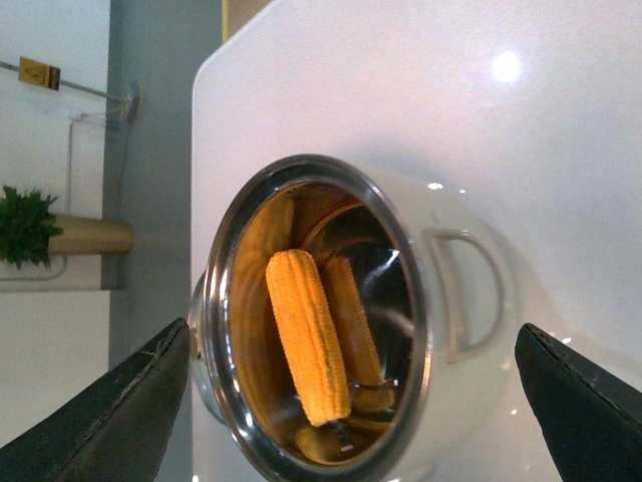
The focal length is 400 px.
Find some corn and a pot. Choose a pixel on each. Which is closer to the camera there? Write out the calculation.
Corn: at (297, 295), depth ≈ 33.6 cm
Pot: at (431, 268), depth ≈ 21.7 cm
Comparison: 21.7 < 33.6
Closer: pot
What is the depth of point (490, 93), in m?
0.343
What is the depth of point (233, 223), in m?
0.360
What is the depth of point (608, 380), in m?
0.078
